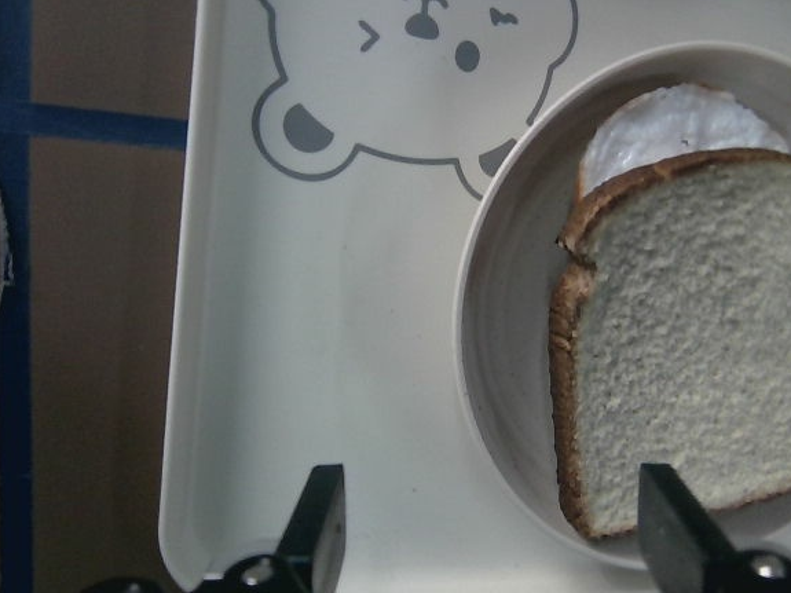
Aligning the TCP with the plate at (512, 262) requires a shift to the right.
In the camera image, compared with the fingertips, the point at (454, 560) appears lower.
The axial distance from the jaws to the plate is 6.7 centimetres.
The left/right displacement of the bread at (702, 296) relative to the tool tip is 7.5 centimetres right.
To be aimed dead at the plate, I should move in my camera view up.
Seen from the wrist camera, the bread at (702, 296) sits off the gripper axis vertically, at 4.1 centimetres up.
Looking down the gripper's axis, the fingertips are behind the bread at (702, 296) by 5.9 centimetres.
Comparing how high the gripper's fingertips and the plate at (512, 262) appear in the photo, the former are lower.
